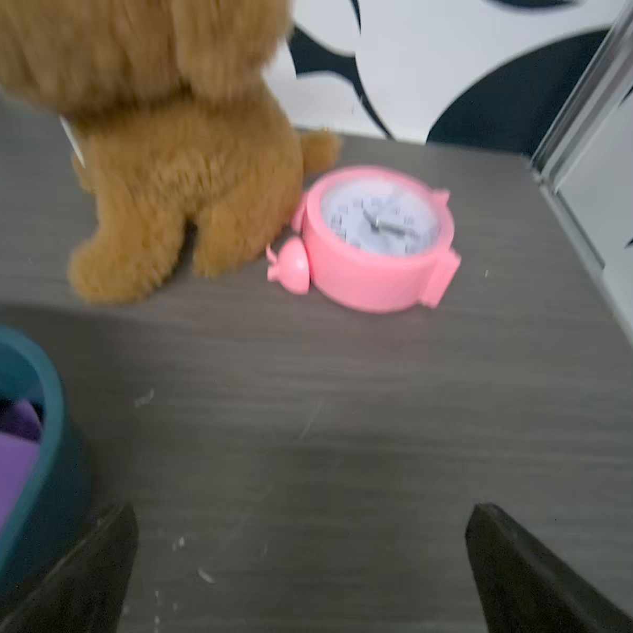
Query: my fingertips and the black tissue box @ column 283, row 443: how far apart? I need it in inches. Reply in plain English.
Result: No black tissue box in view, so I can't say.
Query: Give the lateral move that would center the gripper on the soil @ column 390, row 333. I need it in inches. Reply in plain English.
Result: I can't spot any soil.
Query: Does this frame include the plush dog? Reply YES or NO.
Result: YES
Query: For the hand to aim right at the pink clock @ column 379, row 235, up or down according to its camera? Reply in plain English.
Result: Up.
